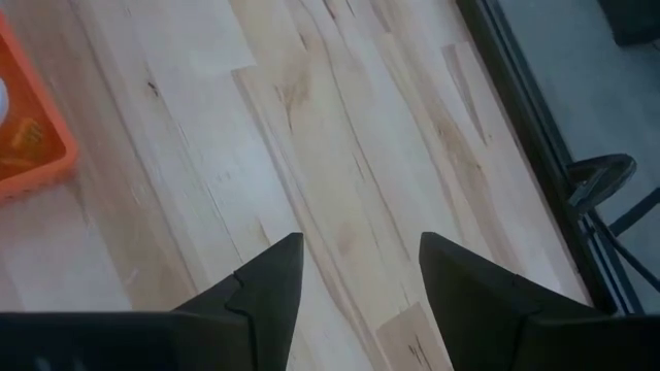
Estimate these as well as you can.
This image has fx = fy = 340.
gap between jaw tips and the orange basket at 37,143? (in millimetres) About 152 mm from the orange basket at 37,143.
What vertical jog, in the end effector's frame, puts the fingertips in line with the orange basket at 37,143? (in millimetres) It's 22 mm up.
